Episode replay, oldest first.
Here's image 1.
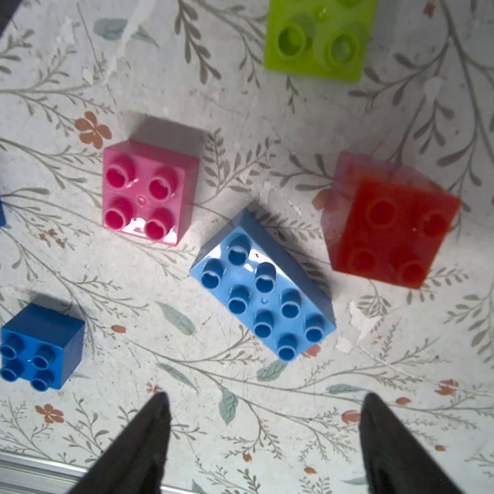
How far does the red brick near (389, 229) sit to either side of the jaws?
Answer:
4 centimetres to the right
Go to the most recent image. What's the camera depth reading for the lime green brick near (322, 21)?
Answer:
9 centimetres
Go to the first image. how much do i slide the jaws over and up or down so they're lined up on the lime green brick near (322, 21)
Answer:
2 centimetres to the right and 10 centimetres up
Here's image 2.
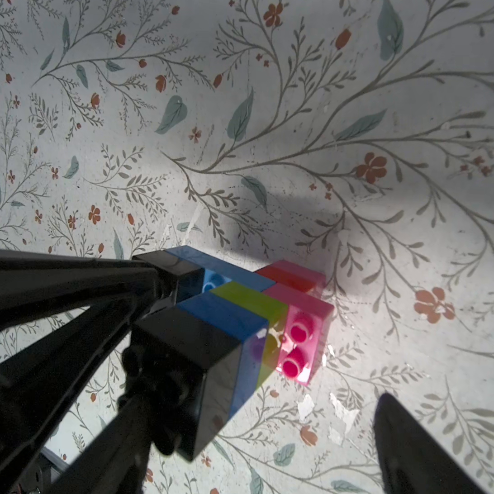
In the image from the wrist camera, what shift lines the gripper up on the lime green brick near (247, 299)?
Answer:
1 centimetre to the left and 1 centimetre up
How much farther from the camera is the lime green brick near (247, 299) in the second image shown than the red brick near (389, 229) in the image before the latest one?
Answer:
4 centimetres
